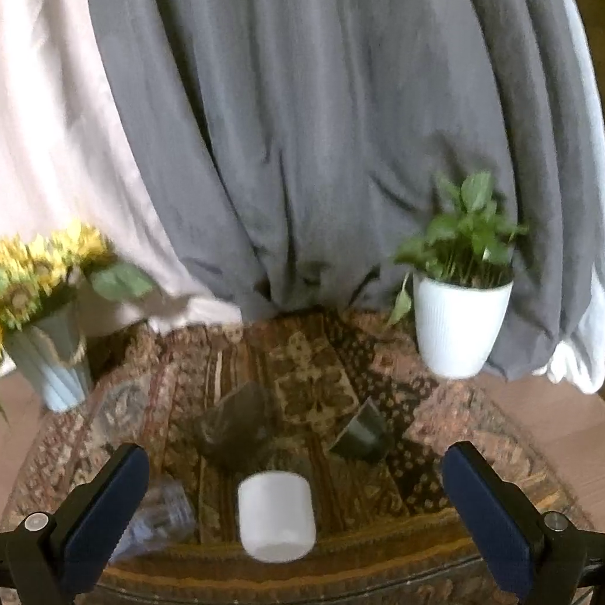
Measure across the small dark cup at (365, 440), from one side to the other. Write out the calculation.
Actual span ≈ 5.7 cm
Edges: (351, 459), (384, 417)
Apparent span = √((384 − 351)² + (459 − 417)²) = 53 px
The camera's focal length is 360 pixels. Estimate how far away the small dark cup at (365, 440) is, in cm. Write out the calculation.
Distance from the camera = focal length × actual span ÷ apparent span = 360 × 5.7 ÷ 53 = 38.7 cm
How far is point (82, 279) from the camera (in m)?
0.498
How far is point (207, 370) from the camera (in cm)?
55.3
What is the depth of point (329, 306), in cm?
60.0
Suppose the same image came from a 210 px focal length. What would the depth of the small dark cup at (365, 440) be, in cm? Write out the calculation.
Distance from the camera = focal length × actual span ÷ apparent span = 210 × 5.7 ÷ 53 = 22.6 cm
